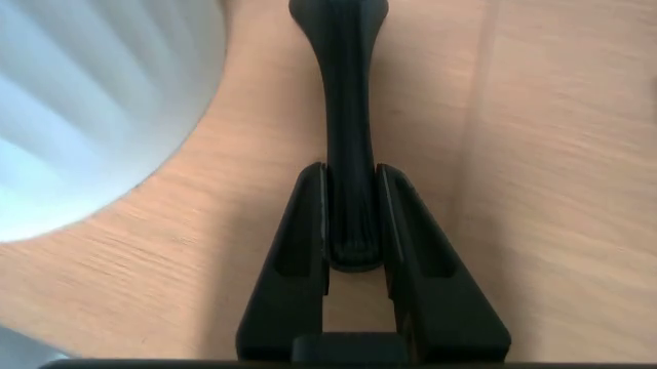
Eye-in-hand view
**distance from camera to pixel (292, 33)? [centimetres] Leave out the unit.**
17.0

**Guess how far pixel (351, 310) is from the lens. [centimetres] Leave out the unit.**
13.1

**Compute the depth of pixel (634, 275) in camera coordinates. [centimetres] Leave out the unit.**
12.7

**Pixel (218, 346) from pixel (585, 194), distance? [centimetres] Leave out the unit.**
16.2

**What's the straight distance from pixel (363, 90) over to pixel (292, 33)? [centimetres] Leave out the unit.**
5.7

